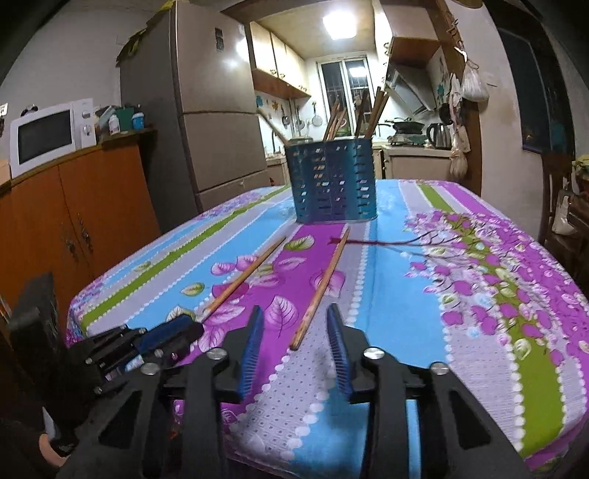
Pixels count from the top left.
How far from the camera would you say the point at <318, 200> is?
Options: 37.4cm | 17.8cm | 25.8cm | 54.3cm
37.4cm
Any idea how far the point at <210, 190> is from the point at <350, 153>?
Options: 343.2cm | 74.4cm | 159.8cm
74.4cm
is the point at <350, 153> more distant from the lens than the point at <464, 236>
Options: Yes | No
Yes
does the point at <191, 304> exceed 30cm in distance from the camera
Options: No | Yes
No
How far off is the point at <210, 190> from whoever took this picture?
Options: 47.3cm | 175.0cm | 24.6cm | 90.9cm
90.9cm
Find the depth of the point at <289, 433>.
Options: 18.6cm | 9.6cm
9.6cm
How far from the camera would you say the point at <340, 403> is?
Options: 7.6cm | 11.0cm | 5.2cm | 3.6cm
11.0cm
